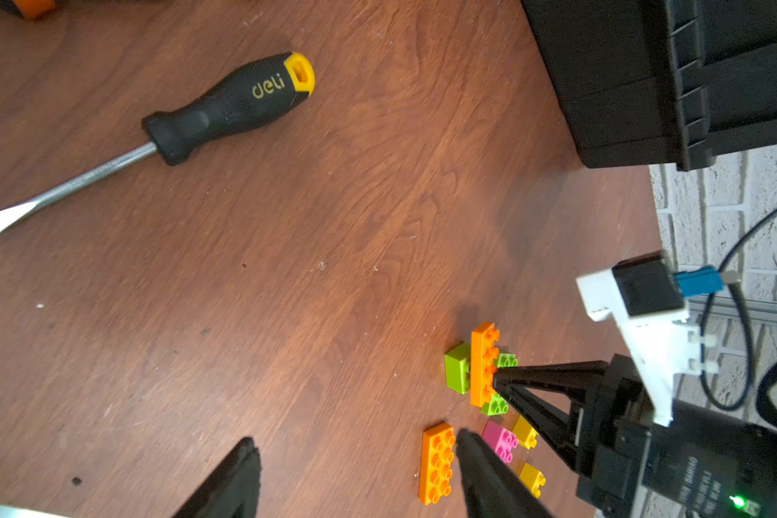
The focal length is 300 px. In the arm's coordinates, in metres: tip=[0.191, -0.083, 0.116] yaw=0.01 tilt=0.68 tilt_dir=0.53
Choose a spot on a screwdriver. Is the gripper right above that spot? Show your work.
Screwdriver: at (227, 107)
Going straight down, the gripper lands at: (258, 333)
Offset right in the picture ≈ -0.014 m
Offset up in the picture ≈ 0.116 m
Picture right, in the arm's axes = (cos(yaw), sin(yaw)) = (cos(0.01), sin(0.01)) = (1.000, 0.010)
Picture up, in the arm's axes = (-sin(yaw), cos(yaw)) = (-0.010, 1.000)
Move = offset right × picture right + offset up × picture up = -0.014 × (1.000, 0.010) + 0.116 × (-0.010, 1.000) = (-0.015, 0.116) m
New position = tip + move = (0.191, -0.083) + (-0.015, 0.116) = (0.176, 0.033) m
Distance to move = √((-0.015)² + 0.116²) = 0.117 m
Lined up (within 0.02 m)? 0.117 ≥ 0.02, so no
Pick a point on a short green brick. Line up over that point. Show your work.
Short green brick: at (456, 370)
Going straight down, the gripper lands at: (258, 333)
Offset right in the picture ≈ 0.171 m
Offset up in the picture ≈ -0.065 m
Picture right, in the arm's axes = (cos(yaw), sin(yaw)) = (cos(0.01), sin(0.01)) = (1.000, 0.010)
Picture up, in the arm's axes = (-sin(yaw), cos(yaw)) = (-0.010, 1.000)
Move = offset right × picture right + offset up × picture up = 0.171 × (1.000, 0.010) + (-0.065) × (-0.010, 1.000) = (0.172, -0.063) m
New position = tip + move = (0.191, -0.083) + (0.172, -0.063) = (0.363, -0.146) m
Distance to move = √(0.172² + (-0.063)²) = 0.183 m
Lined up before moving (within 0.02 m)? 0.183 ≥ 0.02, so no
